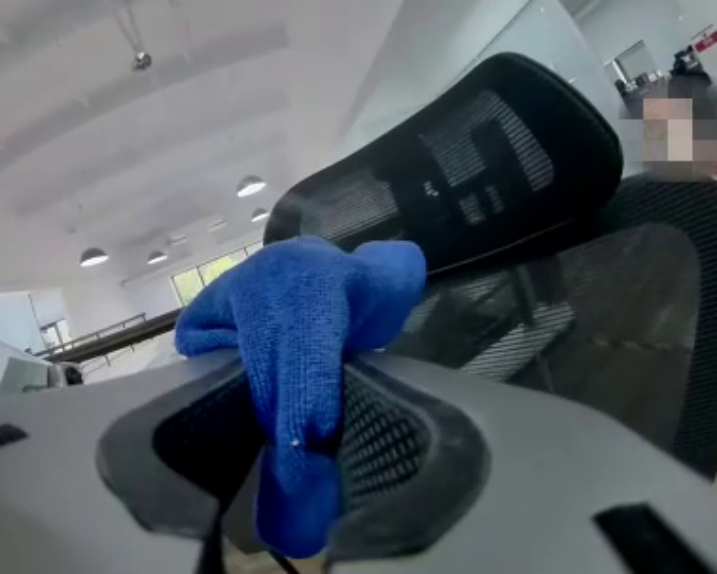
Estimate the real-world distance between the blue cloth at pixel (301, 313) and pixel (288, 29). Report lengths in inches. roughly 160.9 in
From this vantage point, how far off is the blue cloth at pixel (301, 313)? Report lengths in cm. 8.6 cm, roughly.
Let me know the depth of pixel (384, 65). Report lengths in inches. 76.6 in or so.
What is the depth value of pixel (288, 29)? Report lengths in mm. Somewhere near 2554 mm.
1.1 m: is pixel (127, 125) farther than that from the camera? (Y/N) Y
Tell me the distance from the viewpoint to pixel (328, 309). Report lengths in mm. 91 mm from the camera.
